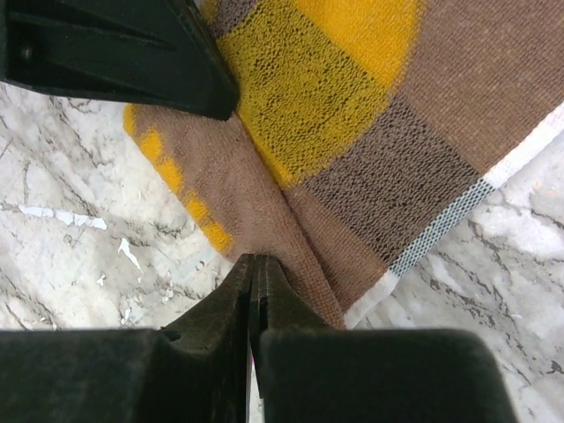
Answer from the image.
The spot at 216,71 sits 143 millimeters from the camera.
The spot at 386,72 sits 138 millimeters from the camera.
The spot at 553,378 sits 150 millimeters from the camera.
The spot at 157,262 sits 196 millimeters from the camera.
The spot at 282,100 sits 151 millimeters from the camera.
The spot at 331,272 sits 151 millimeters from the camera.
